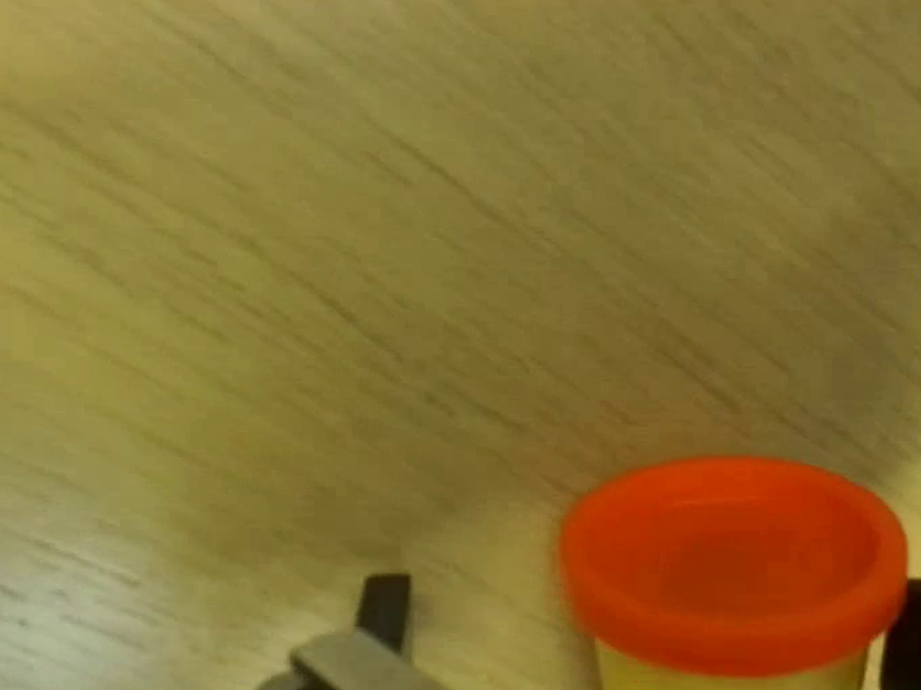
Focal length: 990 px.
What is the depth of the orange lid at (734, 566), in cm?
13.8
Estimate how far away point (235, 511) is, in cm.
15.5
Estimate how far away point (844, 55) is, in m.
0.156
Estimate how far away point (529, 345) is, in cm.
15.8
